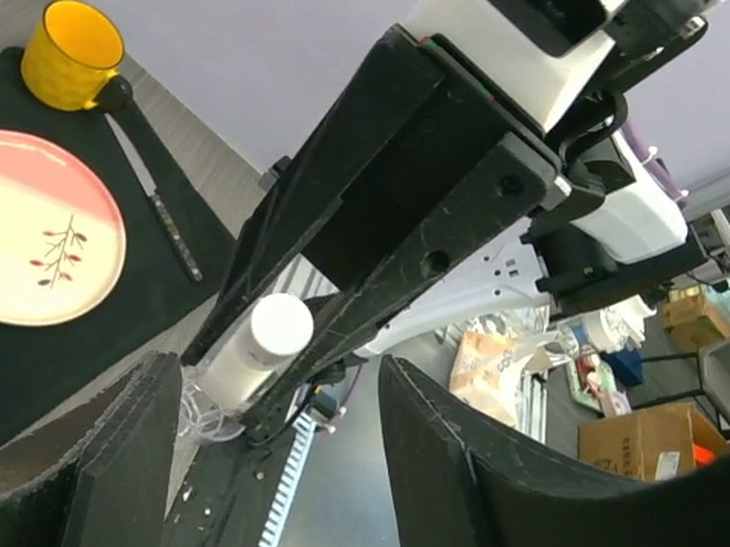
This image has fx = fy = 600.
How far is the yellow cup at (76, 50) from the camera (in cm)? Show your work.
Real size ≈ 11.5 cm
Edge pixels: (49, 105), (97, 9)
Size in the image = √((97 - 49)² + (105 - 9)²) = 107 px
Distance = focal length × real size / size in the image = 600 × 11.5 / 107 = 64.5 cm
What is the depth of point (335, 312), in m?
0.197
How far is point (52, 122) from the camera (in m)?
0.658
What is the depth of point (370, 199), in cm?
22.1
